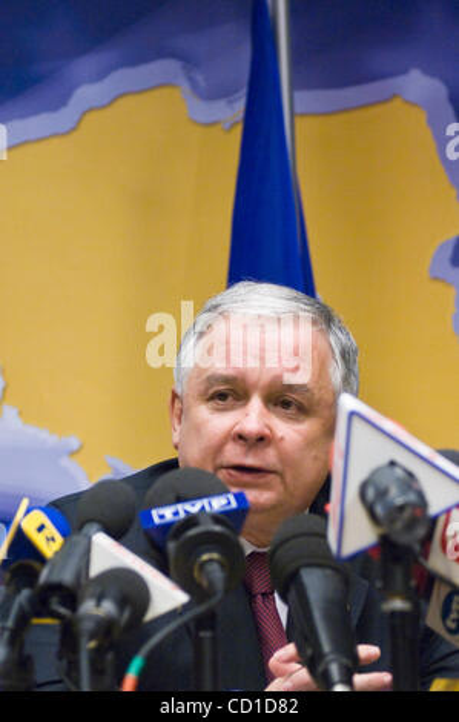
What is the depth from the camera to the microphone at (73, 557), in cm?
183.0
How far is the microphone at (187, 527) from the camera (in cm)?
180.9
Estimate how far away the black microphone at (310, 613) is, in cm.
179.5
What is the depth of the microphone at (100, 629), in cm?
178.4
